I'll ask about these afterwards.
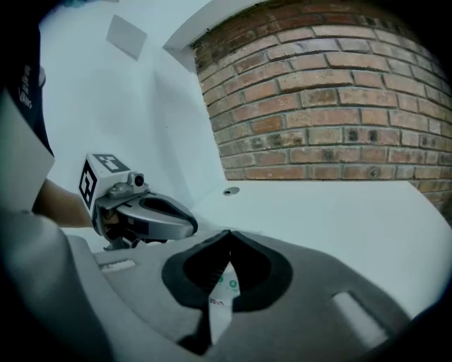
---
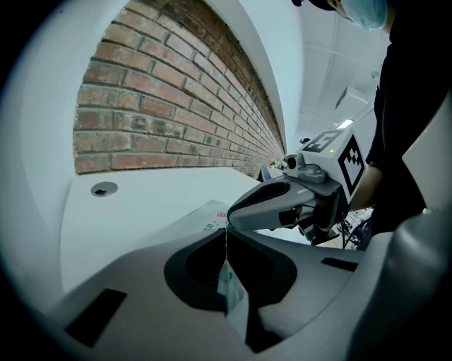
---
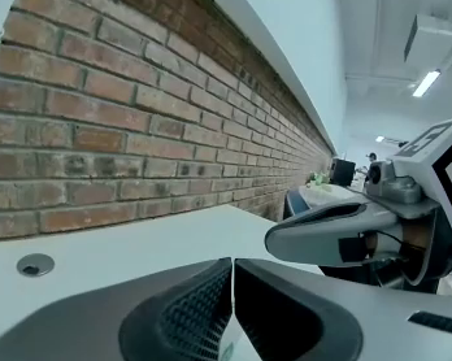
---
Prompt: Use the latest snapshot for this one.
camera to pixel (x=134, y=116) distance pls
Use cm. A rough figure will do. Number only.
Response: 44

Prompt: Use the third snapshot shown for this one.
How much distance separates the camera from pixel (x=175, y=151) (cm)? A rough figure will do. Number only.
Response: 59

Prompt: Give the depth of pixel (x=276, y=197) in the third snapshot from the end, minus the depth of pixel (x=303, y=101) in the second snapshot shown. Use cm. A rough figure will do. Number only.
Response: -213

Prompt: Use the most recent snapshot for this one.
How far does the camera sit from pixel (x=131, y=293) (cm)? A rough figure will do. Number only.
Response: 7

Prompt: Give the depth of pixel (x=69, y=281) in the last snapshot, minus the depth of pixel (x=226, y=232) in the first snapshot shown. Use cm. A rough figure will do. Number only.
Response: 15

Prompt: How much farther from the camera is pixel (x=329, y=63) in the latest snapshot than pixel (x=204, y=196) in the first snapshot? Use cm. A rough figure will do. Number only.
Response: 109

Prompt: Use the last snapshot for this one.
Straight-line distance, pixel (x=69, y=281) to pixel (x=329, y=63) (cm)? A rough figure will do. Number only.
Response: 220

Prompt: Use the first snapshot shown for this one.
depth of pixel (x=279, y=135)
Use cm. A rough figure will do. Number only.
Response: 33

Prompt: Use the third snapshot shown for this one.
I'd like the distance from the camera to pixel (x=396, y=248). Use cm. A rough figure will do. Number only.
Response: 11

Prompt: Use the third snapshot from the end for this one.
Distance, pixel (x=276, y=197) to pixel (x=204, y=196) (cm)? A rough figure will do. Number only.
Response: 29

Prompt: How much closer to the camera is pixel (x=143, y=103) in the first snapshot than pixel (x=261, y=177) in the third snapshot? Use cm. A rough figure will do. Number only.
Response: 92

